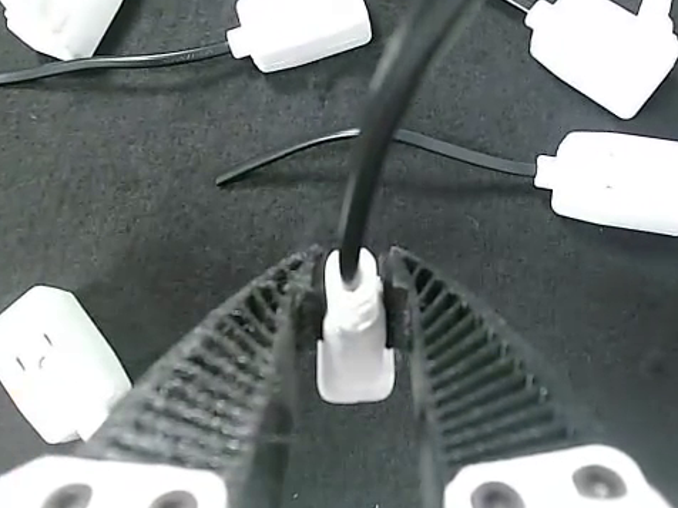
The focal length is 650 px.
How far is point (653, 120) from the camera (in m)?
0.245
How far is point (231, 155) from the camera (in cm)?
25.6
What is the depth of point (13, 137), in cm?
26.7
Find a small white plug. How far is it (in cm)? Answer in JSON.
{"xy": [356, 350], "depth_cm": 12.5}
